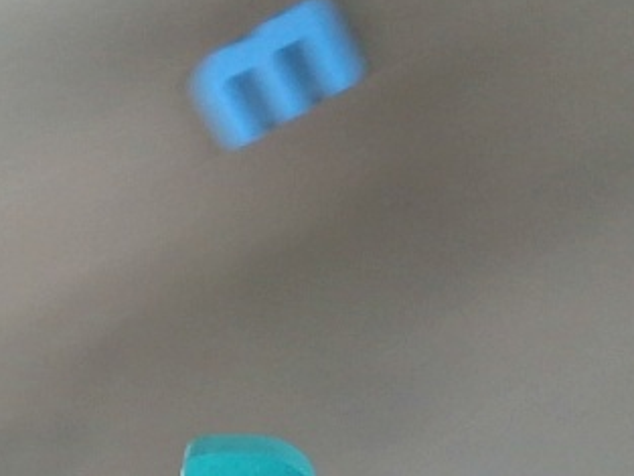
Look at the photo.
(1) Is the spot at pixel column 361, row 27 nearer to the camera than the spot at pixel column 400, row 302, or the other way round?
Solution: Looking at the spot at pixel column 400, row 302 and the spot at pixel column 361, row 27, what sits nearer the lens is the spot at pixel column 361, row 27.
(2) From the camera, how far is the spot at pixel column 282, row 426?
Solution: From the viewpoint of this photo, the spot at pixel column 282, row 426 is 24.4 centimetres away.
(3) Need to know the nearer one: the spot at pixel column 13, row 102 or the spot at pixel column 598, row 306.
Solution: Of the spot at pixel column 13, row 102 and the spot at pixel column 598, row 306, the shallower in depth is the spot at pixel column 13, row 102.
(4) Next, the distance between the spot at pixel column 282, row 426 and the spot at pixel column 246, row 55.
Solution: As the crow flies, the spot at pixel column 282, row 426 to the spot at pixel column 246, row 55 is 11.5 centimetres.
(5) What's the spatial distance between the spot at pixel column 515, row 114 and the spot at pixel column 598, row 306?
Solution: The vector from the spot at pixel column 515, row 114 to the spot at pixel column 598, row 306 has a length of 6.8 centimetres.
